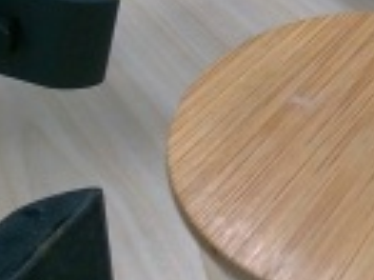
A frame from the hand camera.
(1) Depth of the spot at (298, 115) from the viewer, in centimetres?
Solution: Depth: 10.9cm.
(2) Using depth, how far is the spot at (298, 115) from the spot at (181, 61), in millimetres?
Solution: It comes to 187mm.
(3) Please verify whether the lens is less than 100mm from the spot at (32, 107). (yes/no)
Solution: no
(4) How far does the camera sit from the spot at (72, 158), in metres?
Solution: I'd estimate 0.251m.
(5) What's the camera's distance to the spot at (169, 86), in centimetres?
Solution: About 27.8cm.
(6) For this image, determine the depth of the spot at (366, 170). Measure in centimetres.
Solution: Approximately 9.6cm.
